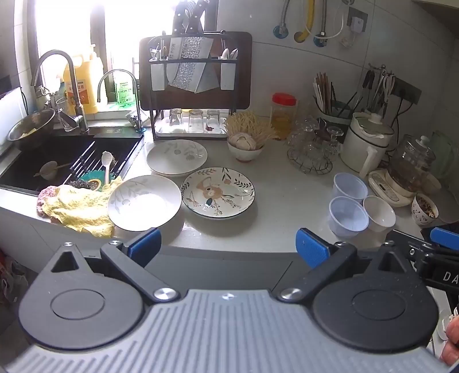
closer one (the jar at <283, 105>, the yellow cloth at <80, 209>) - The yellow cloth
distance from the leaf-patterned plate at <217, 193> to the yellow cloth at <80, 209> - 371 millimeters
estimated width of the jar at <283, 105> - 90 millimeters
